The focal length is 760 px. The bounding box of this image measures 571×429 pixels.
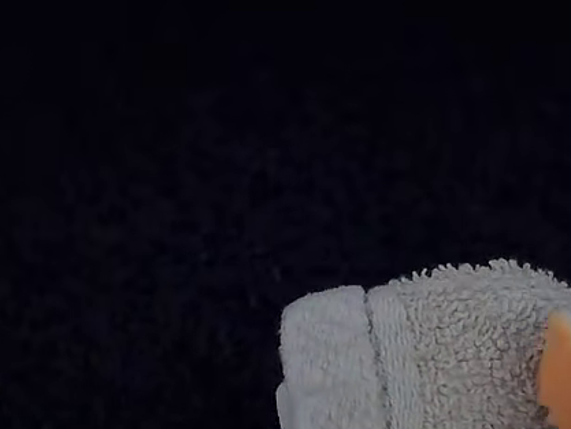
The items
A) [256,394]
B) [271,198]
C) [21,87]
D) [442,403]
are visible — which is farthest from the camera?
[21,87]

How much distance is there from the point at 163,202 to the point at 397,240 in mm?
60

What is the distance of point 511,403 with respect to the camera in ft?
0.396

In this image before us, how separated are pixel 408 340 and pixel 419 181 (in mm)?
72

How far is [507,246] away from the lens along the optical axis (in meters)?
0.178

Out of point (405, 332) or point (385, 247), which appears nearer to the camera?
point (405, 332)

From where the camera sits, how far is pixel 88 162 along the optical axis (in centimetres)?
19.9

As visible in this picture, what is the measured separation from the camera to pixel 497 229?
0.181 meters

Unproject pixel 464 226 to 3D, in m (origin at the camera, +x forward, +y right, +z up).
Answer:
(0.182, 0.044, -0.003)

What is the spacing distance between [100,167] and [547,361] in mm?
128

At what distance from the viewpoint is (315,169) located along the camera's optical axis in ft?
0.630

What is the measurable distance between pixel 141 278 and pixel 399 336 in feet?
0.262

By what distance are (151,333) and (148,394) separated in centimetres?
1.5

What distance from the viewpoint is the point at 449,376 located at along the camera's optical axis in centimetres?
12.2

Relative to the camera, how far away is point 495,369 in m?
0.122

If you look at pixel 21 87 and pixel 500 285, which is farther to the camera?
pixel 21 87

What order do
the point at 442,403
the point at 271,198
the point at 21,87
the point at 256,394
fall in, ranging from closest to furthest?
the point at 442,403 → the point at 256,394 → the point at 271,198 → the point at 21,87

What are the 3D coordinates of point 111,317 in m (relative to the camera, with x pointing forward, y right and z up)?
(0.178, -0.042, -0.025)

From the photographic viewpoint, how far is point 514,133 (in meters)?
0.192

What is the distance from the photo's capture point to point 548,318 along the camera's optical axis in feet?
0.392

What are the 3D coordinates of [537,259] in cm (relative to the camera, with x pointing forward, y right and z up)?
(17.6, 6.2, -1.1)

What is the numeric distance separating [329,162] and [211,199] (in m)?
0.031
